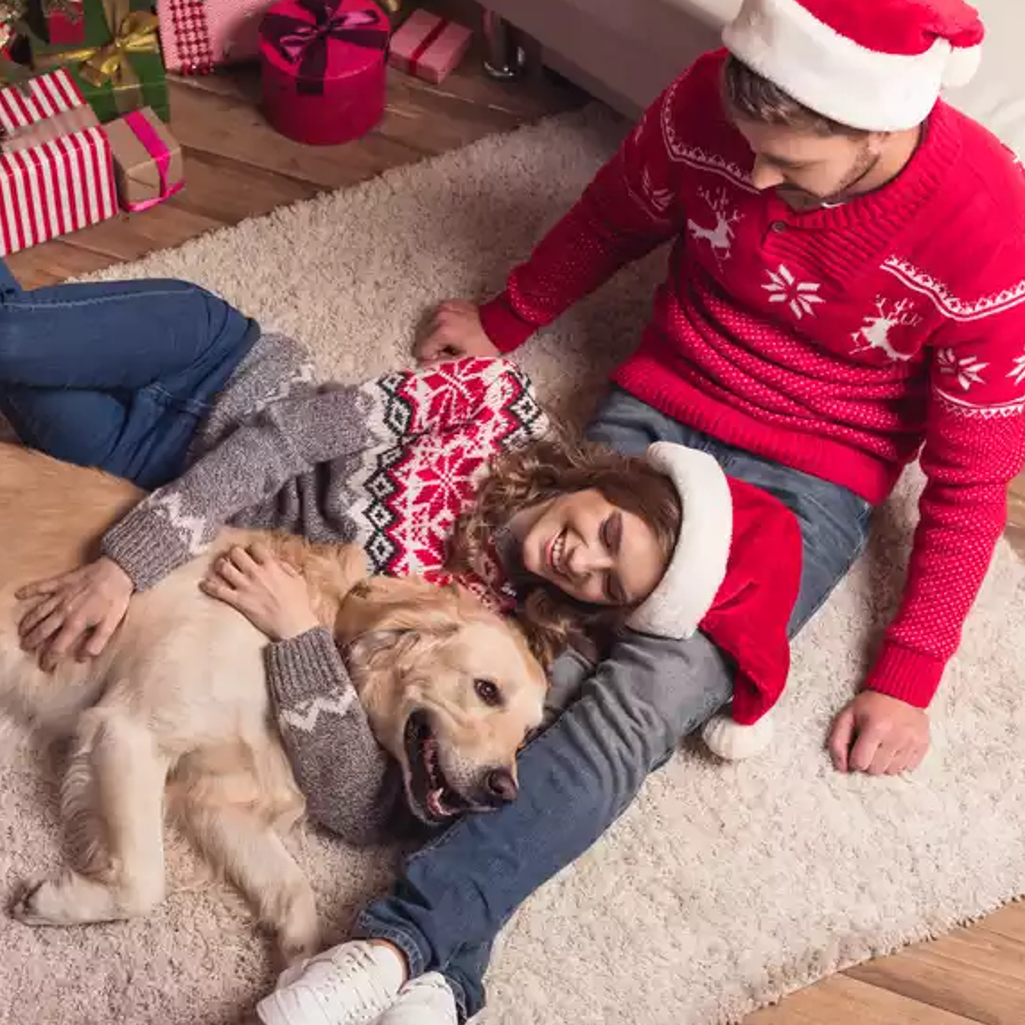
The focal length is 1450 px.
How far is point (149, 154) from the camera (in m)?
3.014
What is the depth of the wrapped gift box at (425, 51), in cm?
335.5
